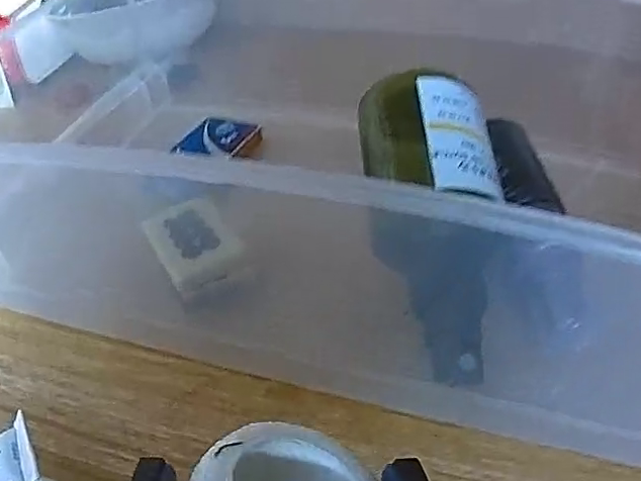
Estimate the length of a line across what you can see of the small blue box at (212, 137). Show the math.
Actual size ≈ 3.2 cm
Edges: (184, 136), (259, 139)
Size in the image = sqrt((259 - 184)^2 + (139 - 136)^2) = 75 px
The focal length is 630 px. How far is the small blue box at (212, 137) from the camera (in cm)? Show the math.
Depth = focal length * actual size / size in the image = 630 * 3.2 / 75 = 26.9 cm
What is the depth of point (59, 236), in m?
0.16
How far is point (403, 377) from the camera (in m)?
0.15
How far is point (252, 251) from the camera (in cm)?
13.7
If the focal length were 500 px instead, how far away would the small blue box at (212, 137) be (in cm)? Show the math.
Depth = focal length * actual size / size in the image = 500 * 3.2 / 75 = 21.3 cm
